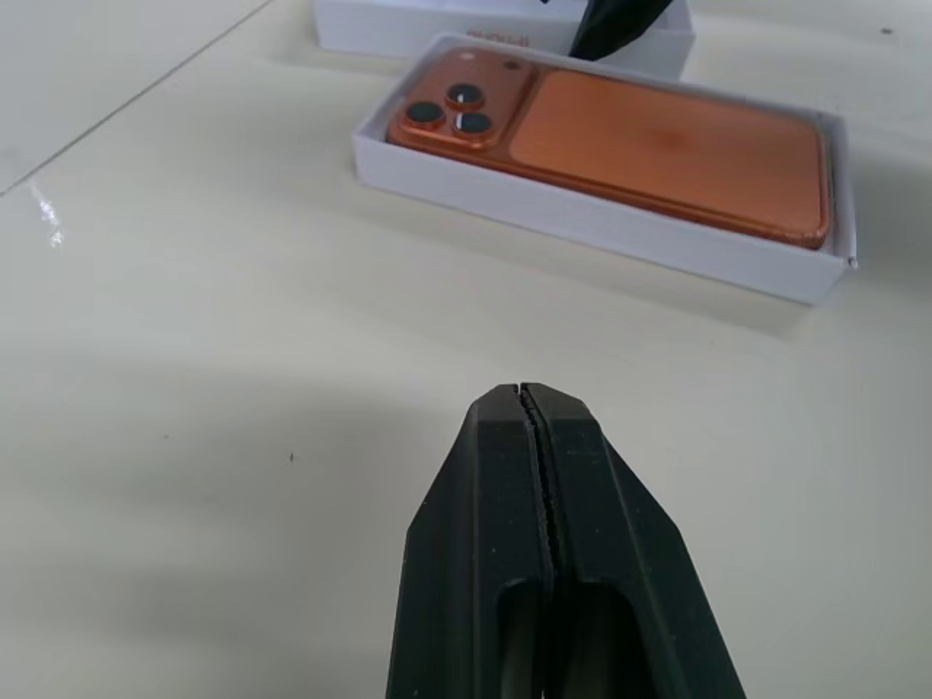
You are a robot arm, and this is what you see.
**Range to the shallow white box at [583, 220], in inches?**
8.1

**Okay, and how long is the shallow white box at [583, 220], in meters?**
0.183

